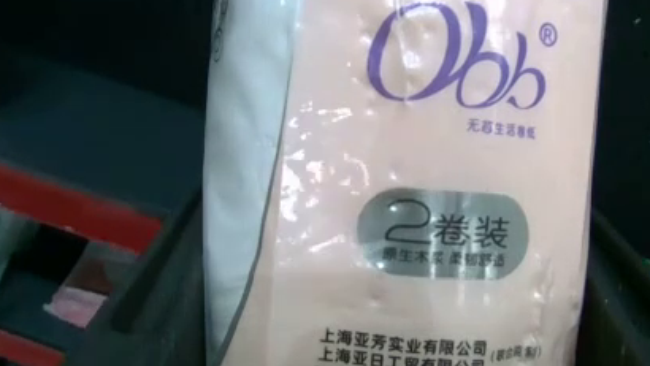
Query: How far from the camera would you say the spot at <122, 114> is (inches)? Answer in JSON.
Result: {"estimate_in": 20}
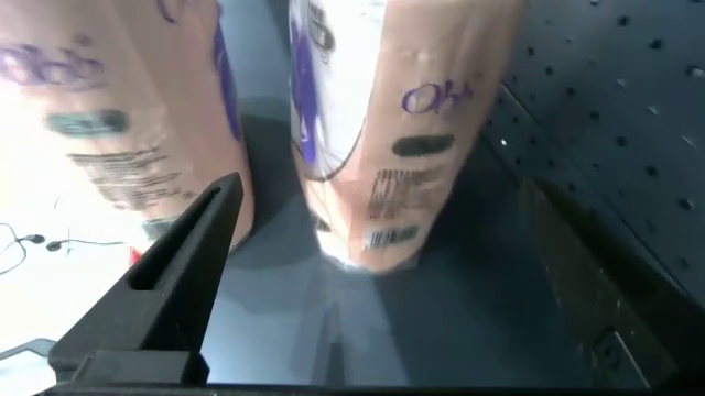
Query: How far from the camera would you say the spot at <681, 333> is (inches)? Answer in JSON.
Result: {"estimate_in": 3}
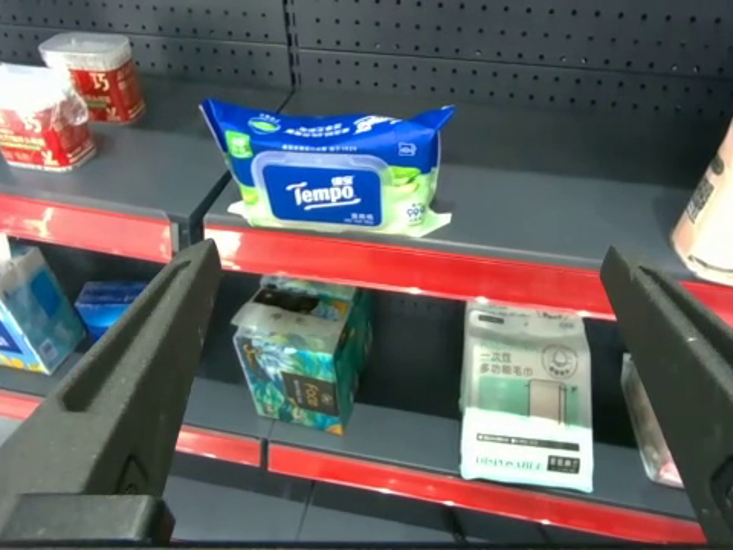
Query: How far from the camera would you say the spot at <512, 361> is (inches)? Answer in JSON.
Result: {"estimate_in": 28}
